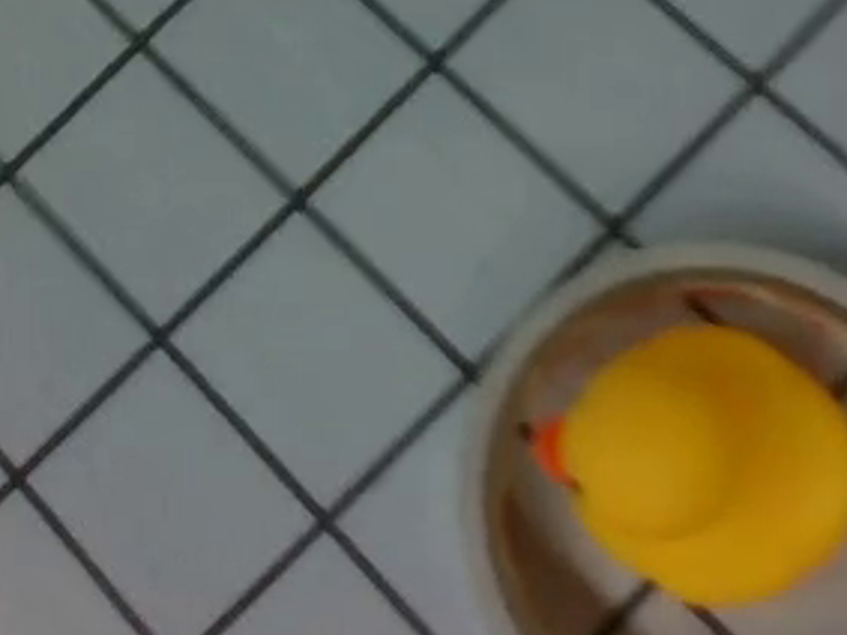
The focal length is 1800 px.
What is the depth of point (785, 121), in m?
0.353
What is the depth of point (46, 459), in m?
0.371
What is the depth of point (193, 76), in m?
0.385
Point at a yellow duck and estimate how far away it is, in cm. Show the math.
Position in the image: (710, 459)
Edges: (600, 545), (824, 385)
Size in pixels = √((824 − 600)² + (545 − 385)²) = 275 px
True size ≈ 5.1 cm
Distance = focal length × true size ÷ size in pixels = 1800 × 5.1 ÷ 275 = 33.4 cm
